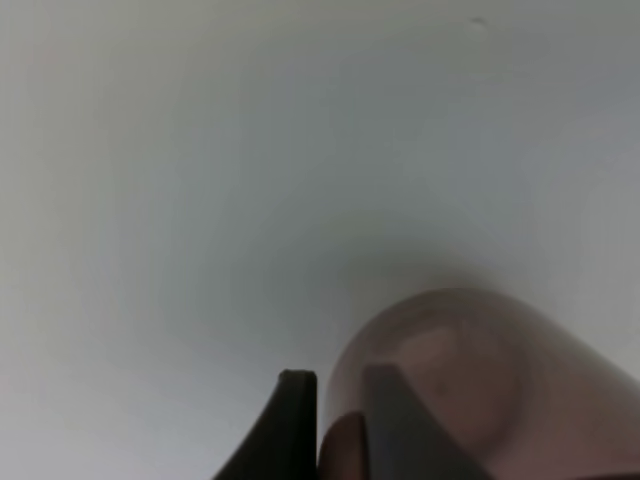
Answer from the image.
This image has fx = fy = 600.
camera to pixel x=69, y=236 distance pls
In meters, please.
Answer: approximately 0.121 meters
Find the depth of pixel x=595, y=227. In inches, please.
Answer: approximately 5.0 inches
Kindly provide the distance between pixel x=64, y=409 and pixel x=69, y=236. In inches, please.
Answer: approximately 1.4 inches
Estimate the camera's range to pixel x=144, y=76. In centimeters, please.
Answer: approximately 11.9 centimeters
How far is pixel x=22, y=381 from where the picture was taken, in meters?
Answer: approximately 0.124 meters
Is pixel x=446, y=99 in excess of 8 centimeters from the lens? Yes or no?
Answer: yes
